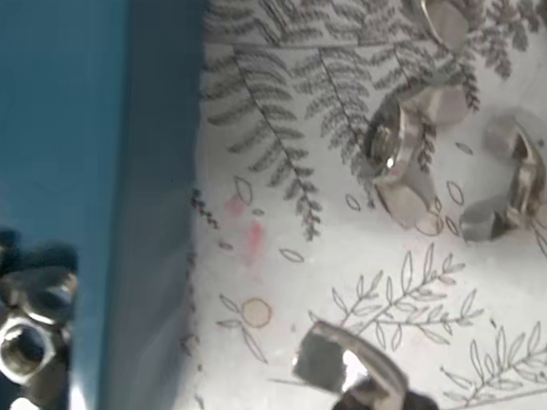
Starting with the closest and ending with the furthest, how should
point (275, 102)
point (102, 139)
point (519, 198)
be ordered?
point (102, 139) < point (519, 198) < point (275, 102)

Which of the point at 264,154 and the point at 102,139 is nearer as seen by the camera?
the point at 102,139

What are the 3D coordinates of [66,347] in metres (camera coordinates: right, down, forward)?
(-0.056, 0.036, 0.176)

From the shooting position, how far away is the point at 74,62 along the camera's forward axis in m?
0.164

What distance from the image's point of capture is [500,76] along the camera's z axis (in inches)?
5.33

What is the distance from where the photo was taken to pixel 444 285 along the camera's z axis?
14.9 centimetres

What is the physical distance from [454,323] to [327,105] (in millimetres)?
67

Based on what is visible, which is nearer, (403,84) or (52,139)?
(403,84)

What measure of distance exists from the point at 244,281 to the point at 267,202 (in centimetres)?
2.3

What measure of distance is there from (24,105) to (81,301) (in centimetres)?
9.0

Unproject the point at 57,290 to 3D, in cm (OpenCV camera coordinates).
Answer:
(-5.8, 2.1, 17.3)

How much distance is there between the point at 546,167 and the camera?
0.136 metres

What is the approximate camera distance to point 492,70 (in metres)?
0.136

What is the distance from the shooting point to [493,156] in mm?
139

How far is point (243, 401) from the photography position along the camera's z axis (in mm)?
171

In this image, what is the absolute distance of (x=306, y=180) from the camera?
15.5 cm

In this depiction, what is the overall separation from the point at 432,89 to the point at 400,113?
11mm

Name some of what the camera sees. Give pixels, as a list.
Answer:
- single silvery metal wing nut (349,368)
